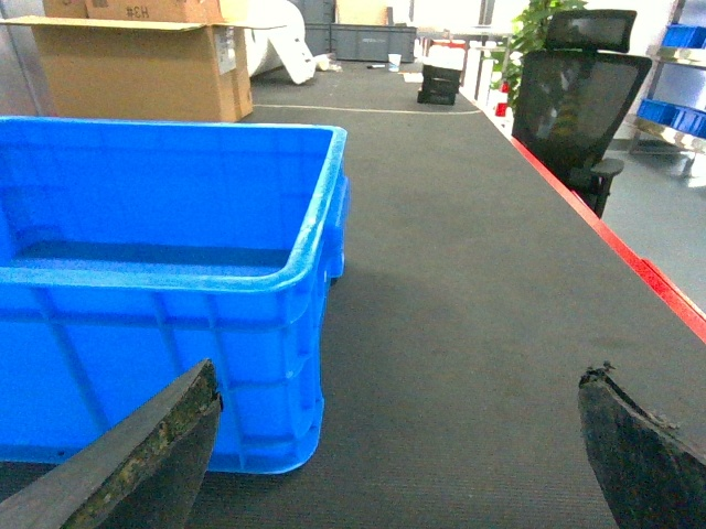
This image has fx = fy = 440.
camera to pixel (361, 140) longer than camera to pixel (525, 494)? Yep
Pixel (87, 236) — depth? 57.6 cm
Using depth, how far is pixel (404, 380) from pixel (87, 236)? 45.8 cm
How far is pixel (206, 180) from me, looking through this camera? 52.5 cm
